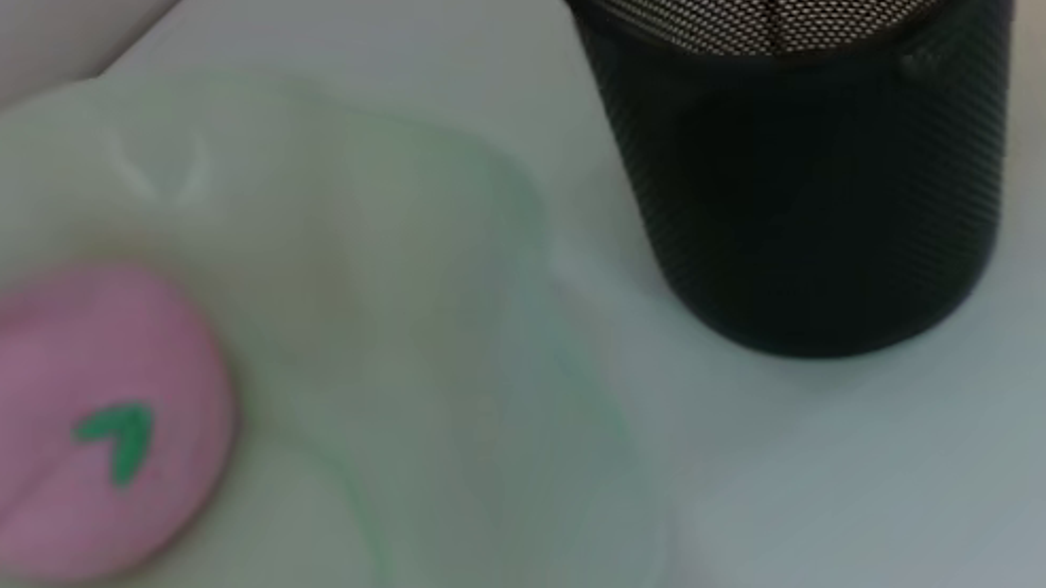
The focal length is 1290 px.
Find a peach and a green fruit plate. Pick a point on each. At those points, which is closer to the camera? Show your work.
Peach: pixel (64, 417), depth ≈ 25.8 cm
Green fruit plate: pixel (416, 313), depth ≈ 30.3 cm
Comparison: 25.8 < 30.3
Answer: peach
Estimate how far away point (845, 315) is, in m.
0.266
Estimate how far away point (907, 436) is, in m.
0.267
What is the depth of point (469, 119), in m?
0.340
